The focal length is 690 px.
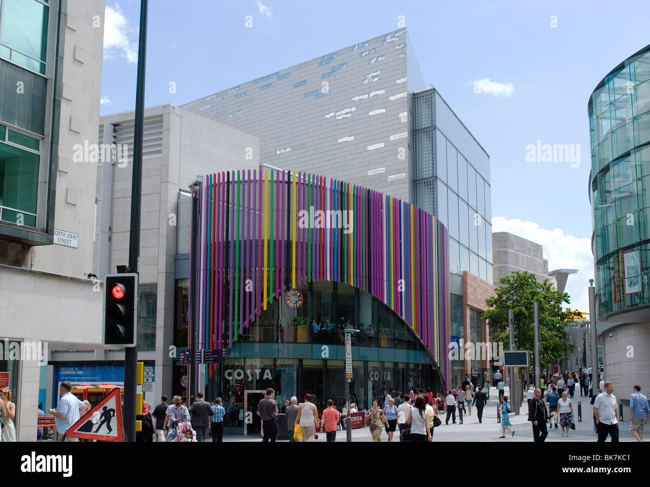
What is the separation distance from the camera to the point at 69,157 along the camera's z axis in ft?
60.4

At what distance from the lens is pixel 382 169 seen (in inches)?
2282

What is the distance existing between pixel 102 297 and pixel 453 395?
714 inches

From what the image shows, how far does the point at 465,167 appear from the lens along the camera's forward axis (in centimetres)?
6474

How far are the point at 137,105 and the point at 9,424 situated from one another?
256 inches

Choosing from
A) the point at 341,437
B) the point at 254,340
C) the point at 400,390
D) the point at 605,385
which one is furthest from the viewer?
the point at 400,390

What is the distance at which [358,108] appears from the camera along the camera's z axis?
59.7m

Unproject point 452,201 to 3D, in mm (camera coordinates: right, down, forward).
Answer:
(10946, -3591, 59332)

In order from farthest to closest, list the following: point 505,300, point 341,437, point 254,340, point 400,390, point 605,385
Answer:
1. point 505,300
2. point 400,390
3. point 254,340
4. point 341,437
5. point 605,385

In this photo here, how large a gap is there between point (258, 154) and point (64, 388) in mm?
31047

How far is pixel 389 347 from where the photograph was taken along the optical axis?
117 feet

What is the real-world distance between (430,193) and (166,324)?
28.8 metres

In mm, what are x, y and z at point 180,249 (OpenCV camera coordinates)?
(-7202, 304, 34383)

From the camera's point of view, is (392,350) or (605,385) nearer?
(605,385)

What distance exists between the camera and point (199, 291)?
1243 inches

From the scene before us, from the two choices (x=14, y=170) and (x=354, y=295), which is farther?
(x=354, y=295)

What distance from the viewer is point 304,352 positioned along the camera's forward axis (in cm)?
3105

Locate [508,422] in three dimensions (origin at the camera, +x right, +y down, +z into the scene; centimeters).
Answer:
(607, 592, 2271)

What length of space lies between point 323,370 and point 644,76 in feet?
65.6

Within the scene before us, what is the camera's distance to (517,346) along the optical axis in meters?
50.8

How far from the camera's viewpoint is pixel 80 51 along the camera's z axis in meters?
19.3

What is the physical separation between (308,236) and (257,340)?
5317 mm
